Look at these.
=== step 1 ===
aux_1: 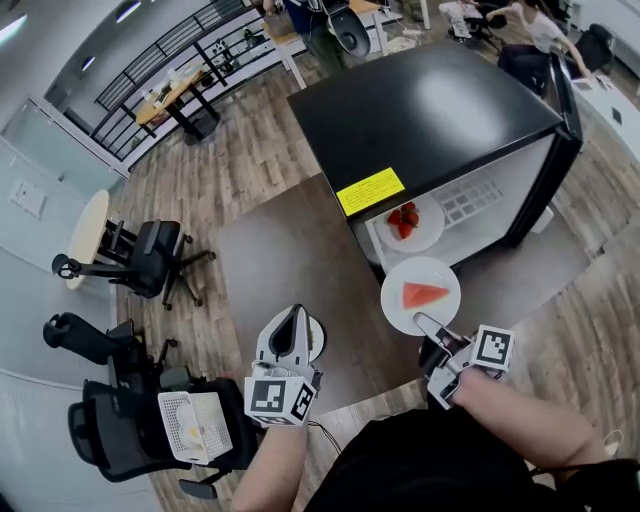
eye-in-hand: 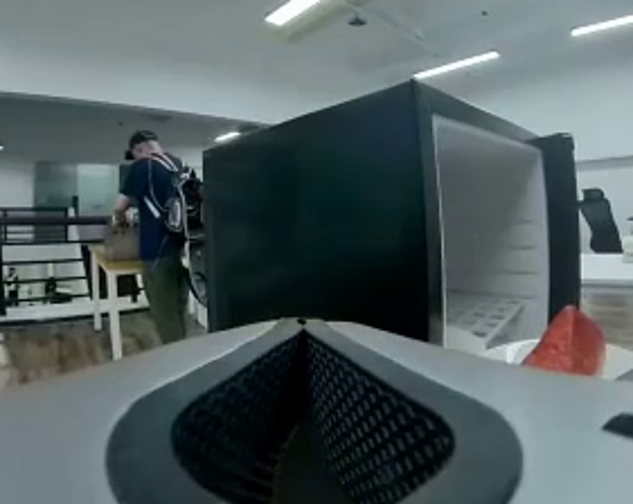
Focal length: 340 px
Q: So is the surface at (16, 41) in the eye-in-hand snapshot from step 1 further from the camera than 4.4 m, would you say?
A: No
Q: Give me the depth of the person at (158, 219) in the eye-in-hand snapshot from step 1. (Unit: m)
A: Approx. 1.82 m
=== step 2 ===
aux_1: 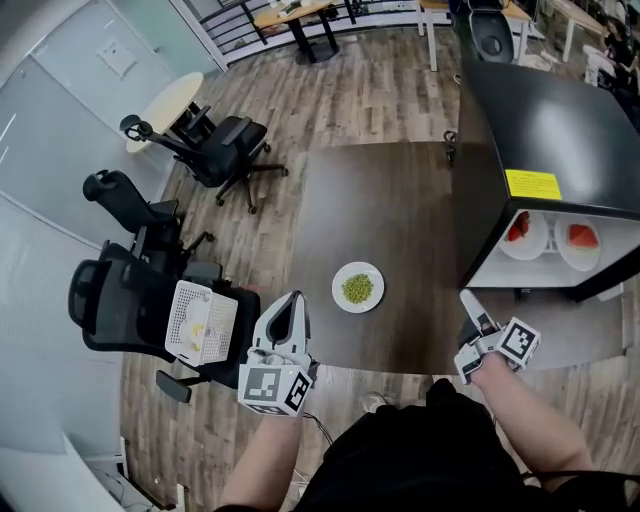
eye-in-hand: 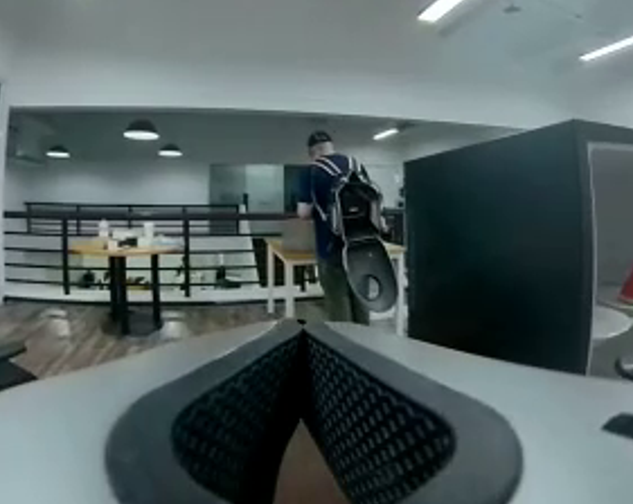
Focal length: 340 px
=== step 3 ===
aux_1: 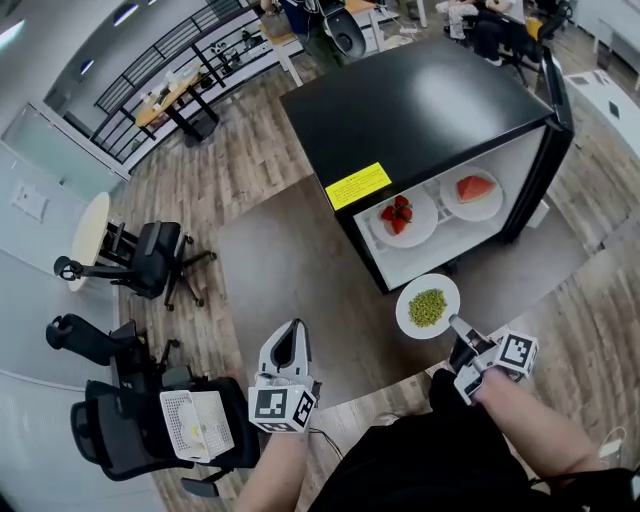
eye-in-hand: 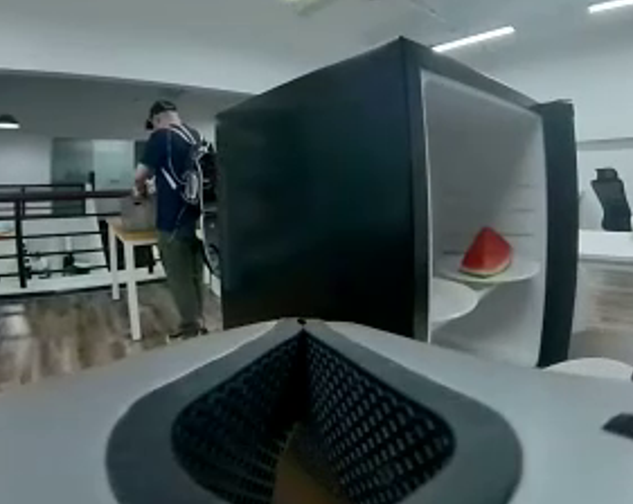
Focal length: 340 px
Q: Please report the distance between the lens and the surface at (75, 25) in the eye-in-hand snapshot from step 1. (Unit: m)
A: Approx. 2.22 m
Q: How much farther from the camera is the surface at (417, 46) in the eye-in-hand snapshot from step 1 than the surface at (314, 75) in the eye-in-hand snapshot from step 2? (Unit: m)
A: 0.81 m
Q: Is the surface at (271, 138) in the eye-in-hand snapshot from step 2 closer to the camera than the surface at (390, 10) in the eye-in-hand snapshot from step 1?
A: No
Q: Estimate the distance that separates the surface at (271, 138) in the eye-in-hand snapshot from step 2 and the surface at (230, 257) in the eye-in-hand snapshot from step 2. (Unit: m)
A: Approx. 1.71 m
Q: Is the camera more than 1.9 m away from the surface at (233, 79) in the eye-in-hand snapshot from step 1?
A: Yes
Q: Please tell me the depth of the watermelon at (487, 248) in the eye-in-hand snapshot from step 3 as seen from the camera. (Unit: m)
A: Approx. 0.48 m
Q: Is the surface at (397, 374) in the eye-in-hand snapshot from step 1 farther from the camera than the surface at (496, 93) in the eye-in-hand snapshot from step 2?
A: No
